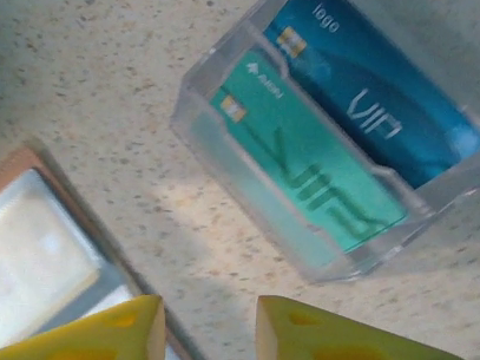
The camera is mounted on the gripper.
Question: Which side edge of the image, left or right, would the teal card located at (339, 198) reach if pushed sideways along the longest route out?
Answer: left

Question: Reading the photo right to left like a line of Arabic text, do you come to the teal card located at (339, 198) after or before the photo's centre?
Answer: before

